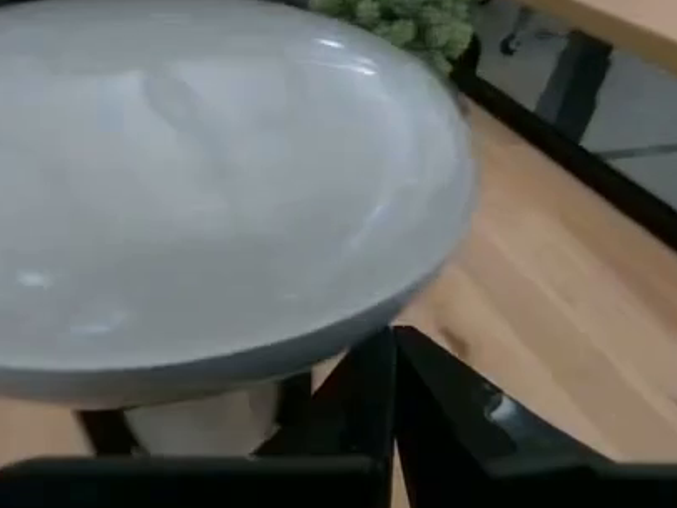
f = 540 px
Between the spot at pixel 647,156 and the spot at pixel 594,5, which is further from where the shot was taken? The spot at pixel 647,156.
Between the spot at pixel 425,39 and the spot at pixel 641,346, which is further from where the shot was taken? The spot at pixel 425,39.
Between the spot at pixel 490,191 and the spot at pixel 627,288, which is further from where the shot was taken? The spot at pixel 490,191.
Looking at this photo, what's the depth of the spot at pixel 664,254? ~405 millimetres.
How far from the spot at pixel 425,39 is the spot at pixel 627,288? ~271 millimetres.
